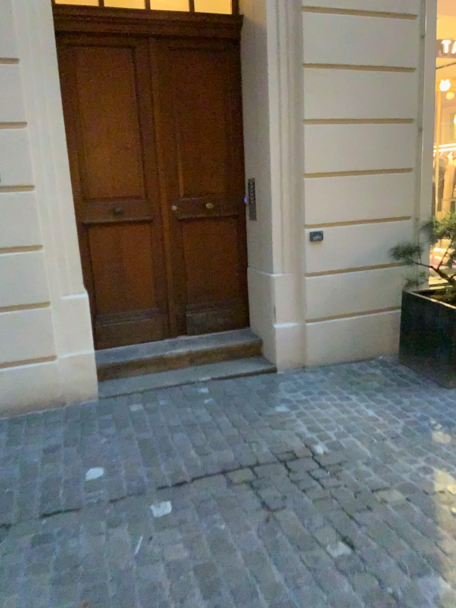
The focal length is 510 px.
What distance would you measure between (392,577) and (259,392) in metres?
1.91

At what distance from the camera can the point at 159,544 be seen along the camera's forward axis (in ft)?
6.80

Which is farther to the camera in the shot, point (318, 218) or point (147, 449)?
point (318, 218)

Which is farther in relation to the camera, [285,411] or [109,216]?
[109,216]

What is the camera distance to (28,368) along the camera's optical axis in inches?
132

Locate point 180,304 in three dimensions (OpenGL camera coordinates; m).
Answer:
(-0.39, -0.06, -4.27)

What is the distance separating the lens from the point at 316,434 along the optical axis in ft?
9.88

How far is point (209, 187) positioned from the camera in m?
4.19

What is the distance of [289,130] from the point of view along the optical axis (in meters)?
3.66

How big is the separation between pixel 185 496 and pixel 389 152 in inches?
118

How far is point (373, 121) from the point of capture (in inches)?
153

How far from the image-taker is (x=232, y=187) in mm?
4254

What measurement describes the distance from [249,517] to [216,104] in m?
3.15

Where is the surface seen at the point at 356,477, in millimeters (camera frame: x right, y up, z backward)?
(639, -891, -2516)

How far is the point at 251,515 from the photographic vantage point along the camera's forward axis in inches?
87.7

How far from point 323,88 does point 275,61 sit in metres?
0.41

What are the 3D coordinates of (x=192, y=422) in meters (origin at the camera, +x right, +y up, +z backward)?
(-0.22, -0.79, -3.19)

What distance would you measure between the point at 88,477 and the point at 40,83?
236 centimetres

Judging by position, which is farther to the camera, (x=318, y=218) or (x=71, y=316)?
(x=318, y=218)

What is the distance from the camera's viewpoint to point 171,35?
12.6ft

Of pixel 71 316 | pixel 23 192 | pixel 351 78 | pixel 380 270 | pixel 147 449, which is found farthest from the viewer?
pixel 380 270

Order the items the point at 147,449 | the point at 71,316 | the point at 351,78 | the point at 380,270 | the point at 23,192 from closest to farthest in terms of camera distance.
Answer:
the point at 147,449 → the point at 23,192 → the point at 71,316 → the point at 351,78 → the point at 380,270

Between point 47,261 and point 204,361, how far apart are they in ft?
4.84
